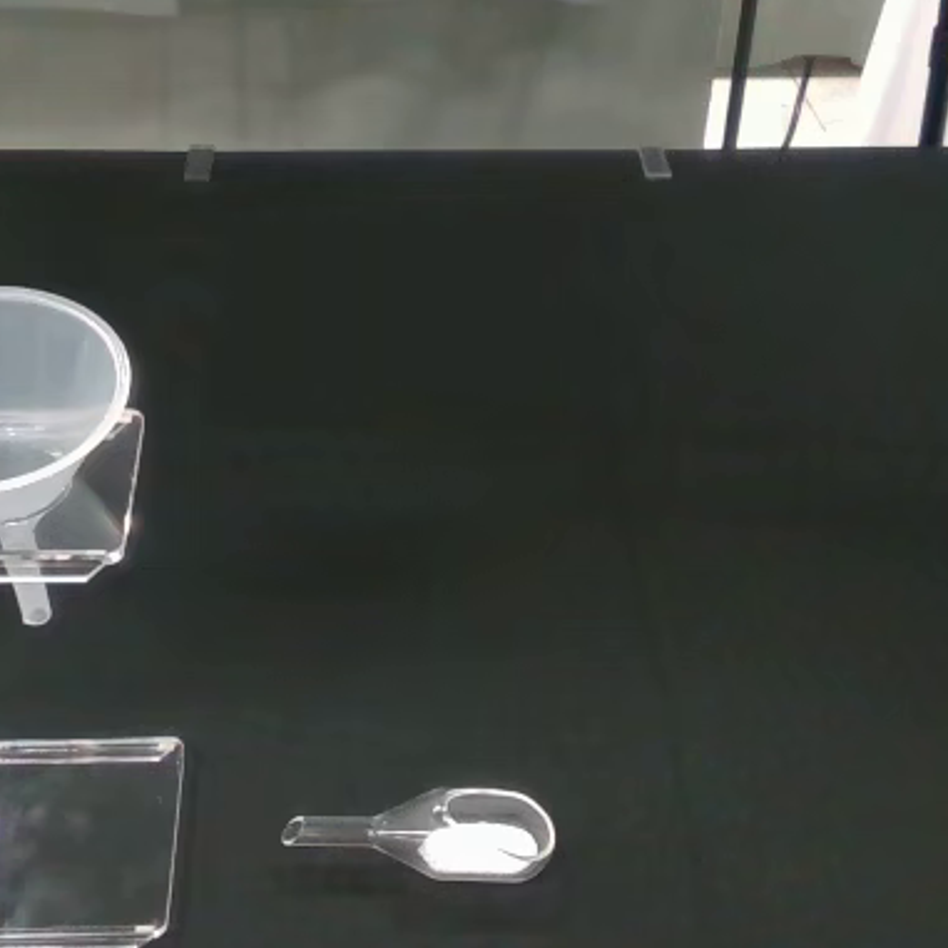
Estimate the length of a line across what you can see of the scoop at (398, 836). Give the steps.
Physical size ≈ 10.6 cm
Opposite edges: (284, 836), (553, 836)
Size in pixels = 553 - 284 = 269 px
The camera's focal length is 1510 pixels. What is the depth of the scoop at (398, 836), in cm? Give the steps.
Distance from the camera = focal length · physical size / size in pixels = 1510 · 10.6 / 269 = 59.5 cm
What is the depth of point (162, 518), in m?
0.75
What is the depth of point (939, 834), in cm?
61.4
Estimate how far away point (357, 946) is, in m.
0.57
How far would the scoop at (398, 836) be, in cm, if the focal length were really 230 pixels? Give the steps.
Distance from the camera = focal length · physical size / size in pixels = 230 · 10.6 / 269 = 9.1 cm
